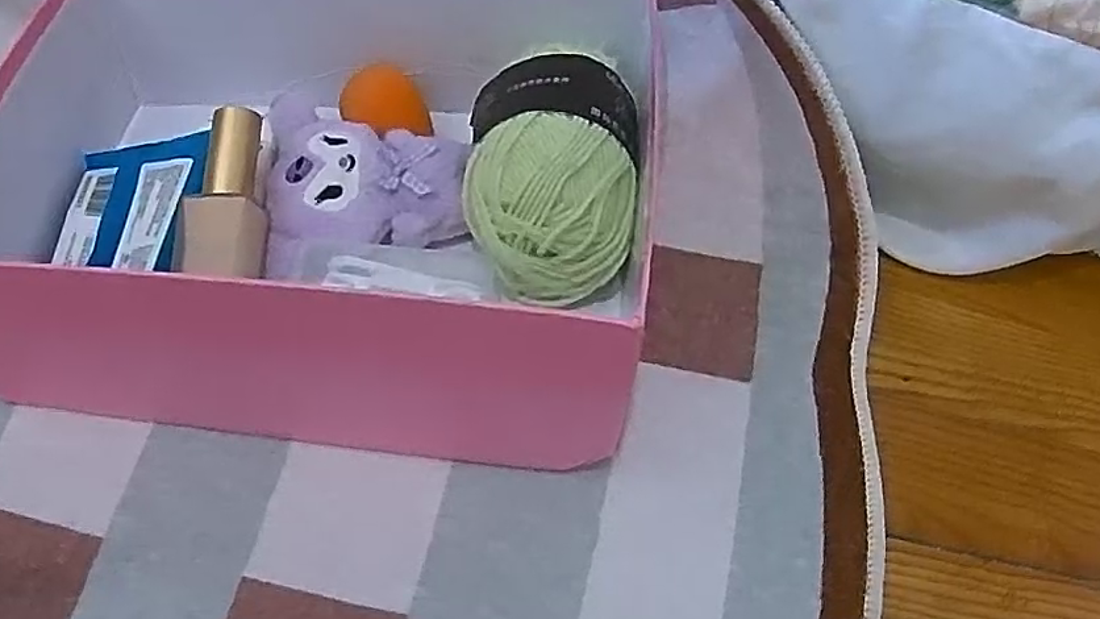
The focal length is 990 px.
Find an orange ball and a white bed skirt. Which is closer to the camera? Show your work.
Orange ball: pixel (382, 99), depth ≈ 45.4 cm
White bed skirt: pixel (1004, 140), depth ≈ 35.8 cm
Depths: 35.8 < 45.4
Closer to the camera: white bed skirt
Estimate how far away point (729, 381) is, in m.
0.412
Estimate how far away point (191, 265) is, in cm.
40.6
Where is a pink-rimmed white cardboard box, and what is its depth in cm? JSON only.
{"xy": [149, 38], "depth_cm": 46.7}
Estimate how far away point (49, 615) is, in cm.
37.2
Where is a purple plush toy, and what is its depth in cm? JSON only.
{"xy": [346, 182], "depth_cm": 42.6}
